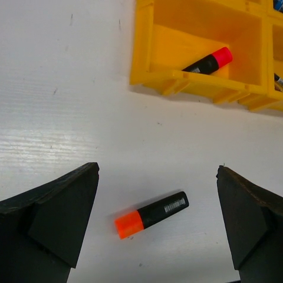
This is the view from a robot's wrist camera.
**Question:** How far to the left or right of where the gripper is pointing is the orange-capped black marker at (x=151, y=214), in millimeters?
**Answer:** left 13

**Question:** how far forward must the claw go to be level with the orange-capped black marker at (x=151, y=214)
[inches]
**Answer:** 1.6

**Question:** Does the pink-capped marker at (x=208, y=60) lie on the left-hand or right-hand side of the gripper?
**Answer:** right

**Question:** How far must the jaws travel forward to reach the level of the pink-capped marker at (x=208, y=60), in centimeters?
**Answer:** 24.0

